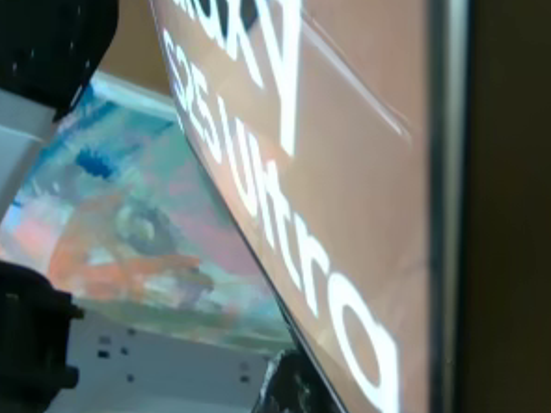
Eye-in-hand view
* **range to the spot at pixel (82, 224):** 108.7 centimeters
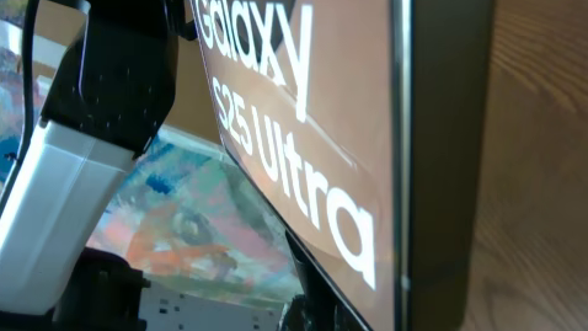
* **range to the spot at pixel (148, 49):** 21.6 centimeters
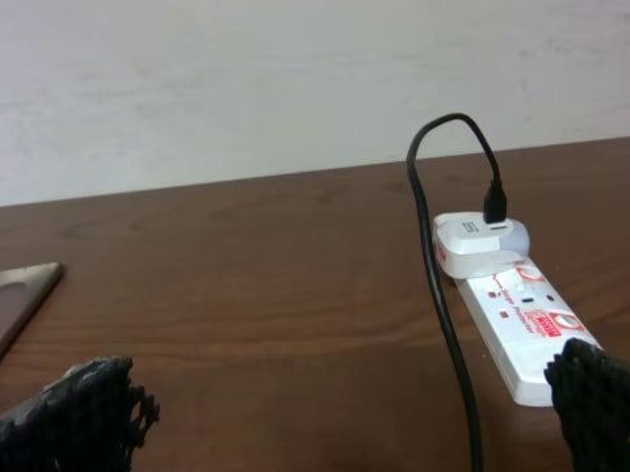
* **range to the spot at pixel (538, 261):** 38.2 centimeters
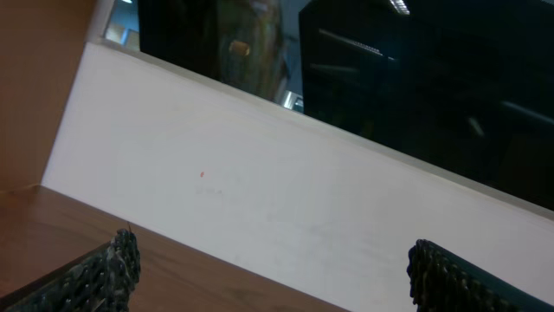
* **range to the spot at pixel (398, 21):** 64.0 centimeters
